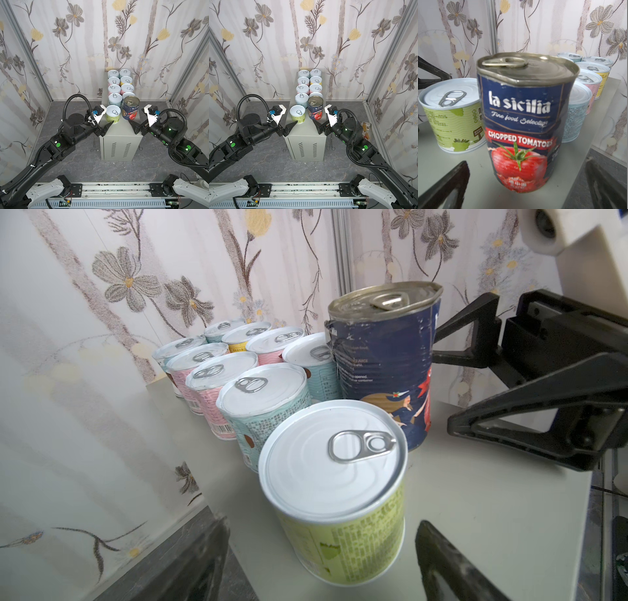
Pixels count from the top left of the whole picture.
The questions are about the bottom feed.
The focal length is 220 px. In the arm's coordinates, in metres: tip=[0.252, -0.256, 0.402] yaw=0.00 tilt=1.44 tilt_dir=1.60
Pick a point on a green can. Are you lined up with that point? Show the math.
Green can: at (334, 491)
Where the gripper would land if lowered straight down: (319, 529)
Error right in the picture ≈ 0.009 m
Error up in the picture ≈ 0.007 m
Picture right, in the arm's axes = (cos(yaw), sin(yaw)) = (cos(0.00), sin(0.00)) = (1.000, 0.000)
Picture up, in the arm's axes = (-sin(yaw), cos(yaw)) = (0.000, 1.000)
Move = error right × picture right + error up × picture up = 0.009 × (1.000, 0.000) + 0.007 × (0.000, 1.000) = (0.009, 0.007) m
Goal = tip + move = (0.252, -0.256) + (0.009, 0.007) = (0.261, -0.249) m
Distance to move = √(0.009² + 0.007²) = 0.011 m
Lined up (within 0.02 m)? 0.011 < 0.02, so yes
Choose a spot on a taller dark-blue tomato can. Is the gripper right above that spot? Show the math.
Taller dark-blue tomato can: at (383, 372)
Where the gripper would land if lowered straight down: (319, 529)
Error right in the picture ≈ 0.045 m
Error up in the picture ≈ 0.073 m
Picture right, in the arm's axes = (cos(yaw), sin(yaw)) = (cos(0.00), sin(0.00)) = (1.000, 0.000)
Picture up, in the arm's axes = (-sin(yaw), cos(yaw)) = (0.000, 1.000)
Move = error right × picture right + error up × picture up = 0.045 × (1.000, 0.000) + 0.073 × (0.000, 1.000) = (0.045, 0.073) m
Goal = tip + move = (0.252, -0.256) + (0.045, 0.073) = (0.297, -0.183) m
Distance to move = √(0.045² + 0.073²) = 0.086 m
Lined up (within 0.02 m)? 0.086 ≥ 0.02, so no
